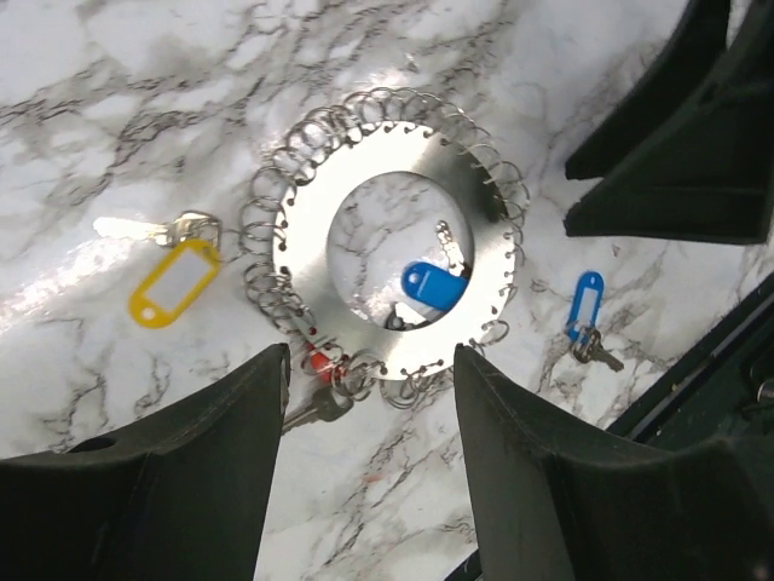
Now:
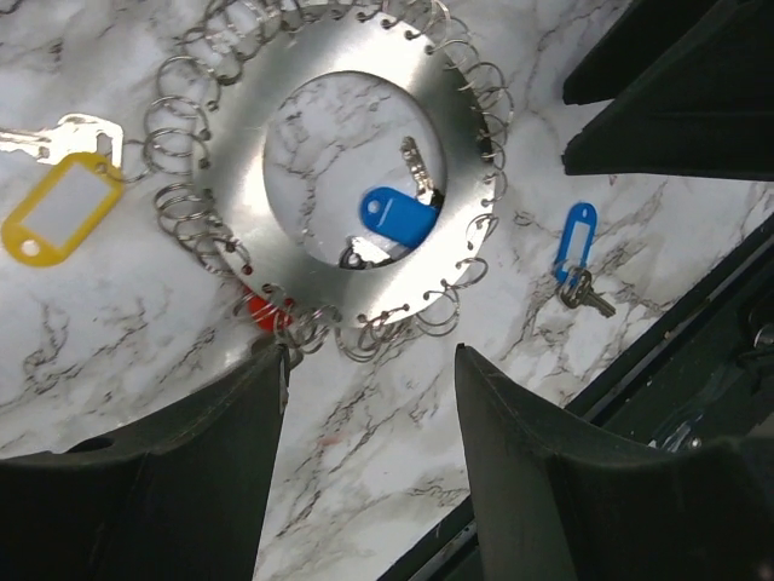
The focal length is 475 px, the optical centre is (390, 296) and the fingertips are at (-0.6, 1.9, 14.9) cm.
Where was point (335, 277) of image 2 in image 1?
[382, 337]
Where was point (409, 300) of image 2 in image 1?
[443, 356]
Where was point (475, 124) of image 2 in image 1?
[497, 209]
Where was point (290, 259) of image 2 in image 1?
[346, 321]
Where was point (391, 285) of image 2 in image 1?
[427, 343]
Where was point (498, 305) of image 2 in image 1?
[519, 360]
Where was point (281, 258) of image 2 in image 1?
[338, 320]
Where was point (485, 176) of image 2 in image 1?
[506, 252]
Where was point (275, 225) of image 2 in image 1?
[334, 294]
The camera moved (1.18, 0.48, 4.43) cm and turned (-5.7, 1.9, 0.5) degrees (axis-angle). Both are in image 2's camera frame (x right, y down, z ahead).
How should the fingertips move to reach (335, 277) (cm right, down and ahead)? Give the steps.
Match in image 1: (382, 337)
Lens distortion: small
With the camera's turn undone = (382, 337) rotated by (5.7, -1.9, -0.5) degrees = (366, 290)
Shift in x = 366 − 335 = 31 px
Pixels from centre = 366 − 390 = -24 px
Depth = (focal length × move right − pixels from centre × move ahead) / shift = (475 × 1.18 − (-24) × 4.43) / 31 = (560.5 − (-106.32)) / 31 = 666.82 / 31 = 21.5 cm
Right of the camera = (x − centre x) × depth / focal length = (335 − 390) × 21.5 / 475 = -2.5 cm
Down from the camera = (y − centre y) × depth / focal length = (277 − 296) × 21.5 / 475 = -0.9 cm
Offset = (right, down, depth) − fingertips = (-2.5, -0.9, 21.5) − (-0.6, 1.9, 14.9) = (-1.9, -2.8, 6.6) cm
Is that point where the fingertips would close? no
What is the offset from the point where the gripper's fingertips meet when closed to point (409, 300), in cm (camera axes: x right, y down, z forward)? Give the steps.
Match in image 1: (443, 356)
Lens distortion: small
With the camera's turn undone = (443, 356) rotated by (5.7, -1.9, -0.5) degrees = (427, 308)
Shift in x = 427 − 409 = 18 px
Pixels from centre = 427 − 390 = 37 px
Depth = (focal length × move right − pixels from centre × move ahead) / shift = (475 × 1.18 − 37 × 4.43) / 18 = (560.5 − 163.91) / 18 = 396.59 / 18 = 22.0 cm
Right of the camera = (x − centre x) × depth / focal length = (409 − 390) × 22.0 / 475 = 0.9 cm
Down from the camera = (y − centre y) × depth / focal length = (300 − 296) × 22.0 / 475 = 0.2 cm
Offset = (right, down, depth) − fingertips = (0.9, 0.2, 22.0) − (-0.6, 1.9, 14.9) = (1.5, -1.7, 7.1) cm
Is that point where the fingertips would close? no
